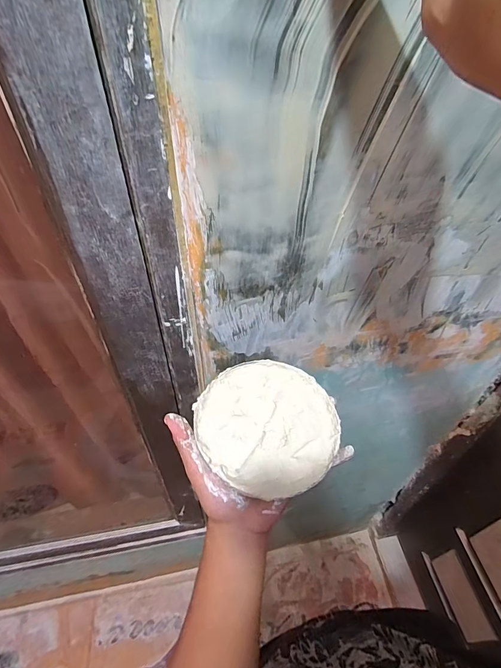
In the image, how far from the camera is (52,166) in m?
0.32

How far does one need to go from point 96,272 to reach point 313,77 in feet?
0.93

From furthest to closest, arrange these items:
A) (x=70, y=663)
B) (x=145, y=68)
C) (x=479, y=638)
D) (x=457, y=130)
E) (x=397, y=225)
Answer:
1. (x=70, y=663)
2. (x=479, y=638)
3. (x=397, y=225)
4. (x=457, y=130)
5. (x=145, y=68)

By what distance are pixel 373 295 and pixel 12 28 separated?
0.43 m

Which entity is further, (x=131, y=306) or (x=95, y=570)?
(x=95, y=570)

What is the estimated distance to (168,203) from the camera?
1.141 ft

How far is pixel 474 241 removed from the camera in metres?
0.43

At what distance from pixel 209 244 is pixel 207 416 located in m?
0.18

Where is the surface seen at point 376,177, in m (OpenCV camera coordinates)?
(0.128, -0.159, 0.356)

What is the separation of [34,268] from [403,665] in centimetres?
69.7

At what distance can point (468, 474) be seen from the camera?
864 mm

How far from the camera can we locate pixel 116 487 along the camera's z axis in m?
1.44

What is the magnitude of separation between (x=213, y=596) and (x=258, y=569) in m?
0.05

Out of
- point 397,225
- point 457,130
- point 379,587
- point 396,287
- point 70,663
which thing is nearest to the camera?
point 457,130

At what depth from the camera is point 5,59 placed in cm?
26.3

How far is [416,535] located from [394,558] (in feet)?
0.51

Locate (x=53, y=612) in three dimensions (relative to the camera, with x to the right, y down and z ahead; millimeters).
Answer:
(-641, 911, 1185)

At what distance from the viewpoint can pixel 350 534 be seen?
1.34m

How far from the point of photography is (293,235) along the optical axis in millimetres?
389

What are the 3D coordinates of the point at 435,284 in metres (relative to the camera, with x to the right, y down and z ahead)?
(0.255, -0.068, 0.478)

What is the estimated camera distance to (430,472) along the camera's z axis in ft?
3.13

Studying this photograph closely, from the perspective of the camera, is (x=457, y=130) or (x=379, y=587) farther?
(x=379, y=587)
